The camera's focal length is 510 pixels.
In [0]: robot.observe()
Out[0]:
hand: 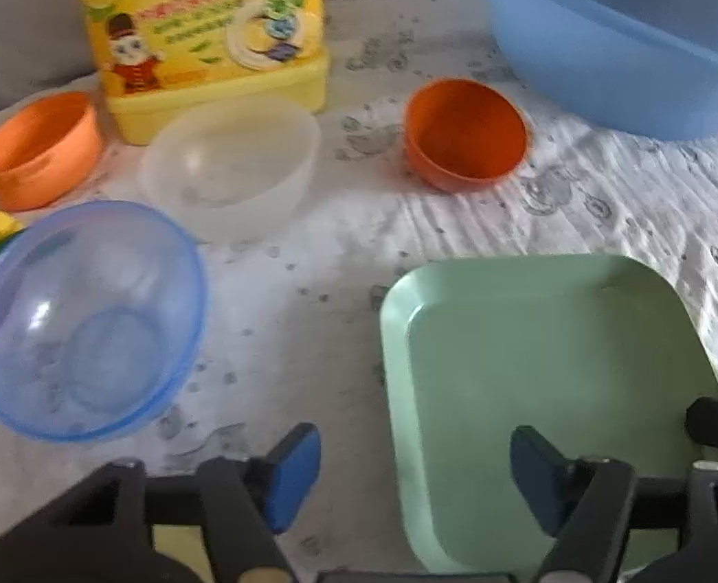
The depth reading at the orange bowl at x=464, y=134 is 0.272 meters.
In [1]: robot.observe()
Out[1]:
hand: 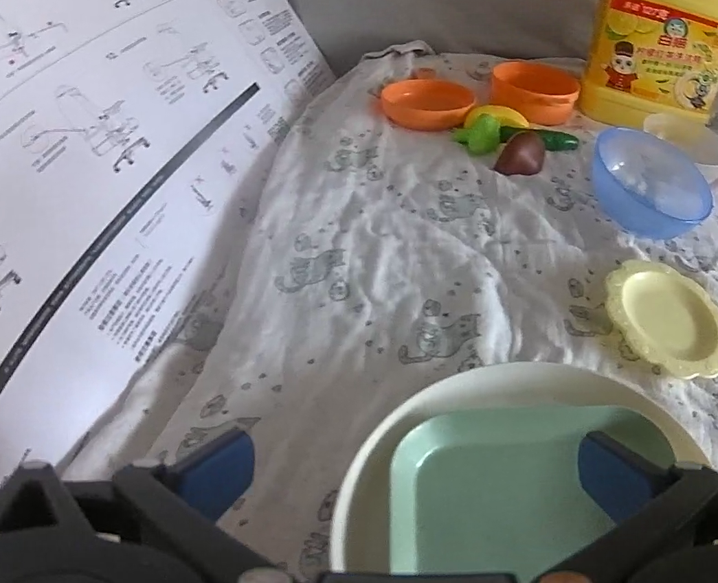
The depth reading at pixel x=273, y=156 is 0.488 meters.
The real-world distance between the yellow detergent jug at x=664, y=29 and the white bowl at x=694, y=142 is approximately 0.121 meters.
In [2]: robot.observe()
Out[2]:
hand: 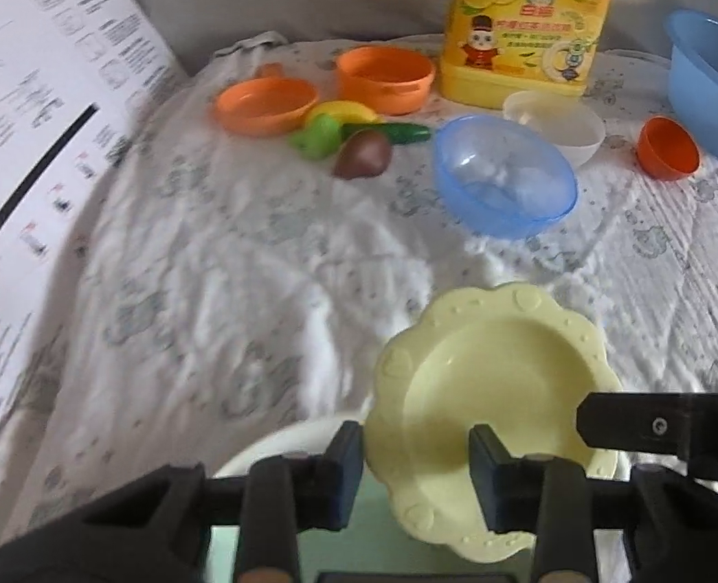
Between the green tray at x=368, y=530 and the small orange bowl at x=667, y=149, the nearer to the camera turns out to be the green tray.
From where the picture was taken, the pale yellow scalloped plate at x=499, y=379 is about 0.171 meters away.
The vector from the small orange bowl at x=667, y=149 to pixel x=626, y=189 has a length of 0.084 meters.
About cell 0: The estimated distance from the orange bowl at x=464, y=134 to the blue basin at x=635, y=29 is 0.113 meters.
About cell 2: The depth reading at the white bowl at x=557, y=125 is 0.436 meters.
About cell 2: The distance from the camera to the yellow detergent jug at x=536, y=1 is 0.391 meters.
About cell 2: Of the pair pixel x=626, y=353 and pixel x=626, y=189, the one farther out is pixel x=626, y=189.
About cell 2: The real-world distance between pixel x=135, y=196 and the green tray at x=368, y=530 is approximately 0.318 meters.
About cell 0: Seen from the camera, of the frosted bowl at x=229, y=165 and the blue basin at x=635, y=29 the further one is the frosted bowl.
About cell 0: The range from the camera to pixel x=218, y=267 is 0.244 meters.
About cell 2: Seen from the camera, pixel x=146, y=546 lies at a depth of 0.065 meters.
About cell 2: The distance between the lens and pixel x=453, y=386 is 0.167 meters.
